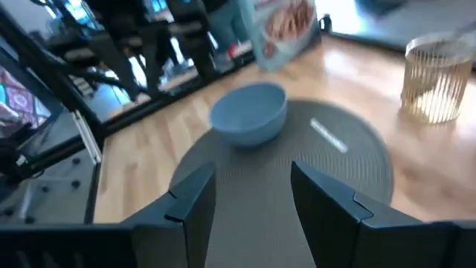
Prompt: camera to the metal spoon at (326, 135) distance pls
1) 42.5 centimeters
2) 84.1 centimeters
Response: 1

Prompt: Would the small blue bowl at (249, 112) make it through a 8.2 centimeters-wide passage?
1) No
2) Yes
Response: 1

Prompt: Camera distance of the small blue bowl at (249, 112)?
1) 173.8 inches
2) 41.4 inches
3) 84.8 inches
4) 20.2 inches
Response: 4

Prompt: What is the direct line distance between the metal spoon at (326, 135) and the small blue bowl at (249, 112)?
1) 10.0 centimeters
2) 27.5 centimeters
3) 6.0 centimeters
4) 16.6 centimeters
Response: 4

